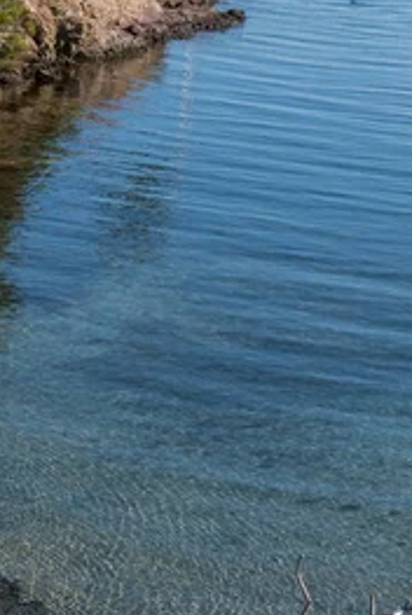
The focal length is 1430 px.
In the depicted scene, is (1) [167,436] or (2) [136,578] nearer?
(2) [136,578]

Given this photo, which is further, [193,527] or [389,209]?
[389,209]

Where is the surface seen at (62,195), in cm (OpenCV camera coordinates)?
(-323, -252, 3190)

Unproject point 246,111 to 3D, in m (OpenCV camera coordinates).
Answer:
(1.22, -5.83, 42.09)

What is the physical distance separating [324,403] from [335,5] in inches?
1782

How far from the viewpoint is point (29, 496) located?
58.7 feet

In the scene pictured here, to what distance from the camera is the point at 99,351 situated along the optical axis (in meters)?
22.8

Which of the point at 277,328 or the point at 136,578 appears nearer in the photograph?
the point at 136,578

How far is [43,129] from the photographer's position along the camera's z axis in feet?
125

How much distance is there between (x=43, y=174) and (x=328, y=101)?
43.3 ft

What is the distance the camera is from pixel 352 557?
56.1 ft

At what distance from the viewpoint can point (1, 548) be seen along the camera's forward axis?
16.7 metres

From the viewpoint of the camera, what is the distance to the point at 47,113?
3998cm

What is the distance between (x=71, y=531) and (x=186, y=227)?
45.3 feet

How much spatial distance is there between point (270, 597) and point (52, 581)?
244cm

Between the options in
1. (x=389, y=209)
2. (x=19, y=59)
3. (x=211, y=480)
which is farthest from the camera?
(x=19, y=59)

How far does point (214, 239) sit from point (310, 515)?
39.9 ft

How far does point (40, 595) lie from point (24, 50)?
29.3 metres

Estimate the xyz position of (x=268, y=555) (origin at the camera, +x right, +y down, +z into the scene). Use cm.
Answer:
(73, 291, 1697)

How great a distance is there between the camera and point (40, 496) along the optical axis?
58.8ft

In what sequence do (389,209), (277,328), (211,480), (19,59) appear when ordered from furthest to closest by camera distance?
(19,59), (389,209), (277,328), (211,480)

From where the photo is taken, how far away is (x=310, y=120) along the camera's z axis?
41.1 m

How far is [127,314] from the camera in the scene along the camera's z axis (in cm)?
2465
